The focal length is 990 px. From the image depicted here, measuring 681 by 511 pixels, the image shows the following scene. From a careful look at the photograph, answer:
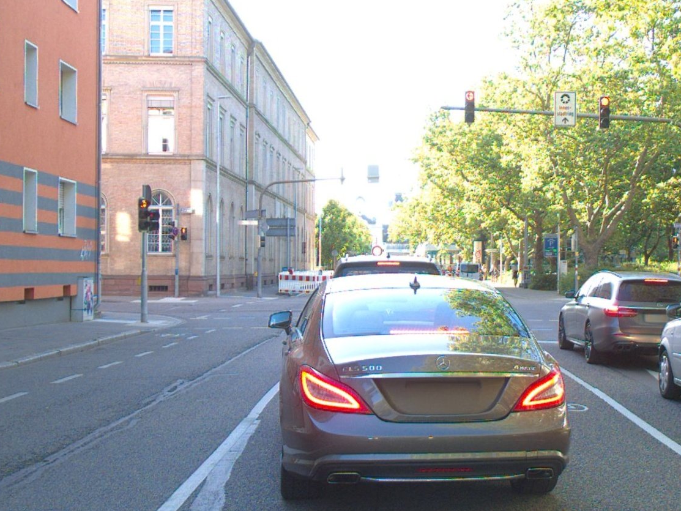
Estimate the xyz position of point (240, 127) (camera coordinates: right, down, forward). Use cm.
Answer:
(-546, -668, 5479)

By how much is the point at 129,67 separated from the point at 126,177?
4712 millimetres

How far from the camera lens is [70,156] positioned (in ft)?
83.7

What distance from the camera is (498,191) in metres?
69.5

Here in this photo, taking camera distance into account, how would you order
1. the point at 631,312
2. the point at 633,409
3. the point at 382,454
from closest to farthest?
the point at 382,454 → the point at 633,409 → the point at 631,312

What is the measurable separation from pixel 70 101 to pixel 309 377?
21.8 m

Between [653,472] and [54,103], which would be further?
[54,103]

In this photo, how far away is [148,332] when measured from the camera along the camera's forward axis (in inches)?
938

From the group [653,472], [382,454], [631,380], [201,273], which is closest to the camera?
[382,454]

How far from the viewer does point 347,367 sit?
18.3ft

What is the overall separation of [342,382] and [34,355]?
12.6m

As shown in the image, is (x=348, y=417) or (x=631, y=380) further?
(x=631, y=380)

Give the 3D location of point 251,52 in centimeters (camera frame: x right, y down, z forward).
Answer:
(-503, -1110, 5731)

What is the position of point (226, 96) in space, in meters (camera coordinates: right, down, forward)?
(-5.72, -7.64, 50.66)

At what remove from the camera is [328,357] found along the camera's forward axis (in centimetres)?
583

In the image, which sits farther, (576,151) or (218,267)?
(576,151)

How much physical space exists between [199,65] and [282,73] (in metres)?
21.3

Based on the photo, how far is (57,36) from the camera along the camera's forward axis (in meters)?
24.6

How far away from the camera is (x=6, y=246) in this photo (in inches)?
848

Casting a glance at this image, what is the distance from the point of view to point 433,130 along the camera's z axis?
2774 inches

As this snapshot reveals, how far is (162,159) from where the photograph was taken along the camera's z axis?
44.9 metres

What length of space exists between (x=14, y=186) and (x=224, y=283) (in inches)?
1096

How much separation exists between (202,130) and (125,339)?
23.9 metres
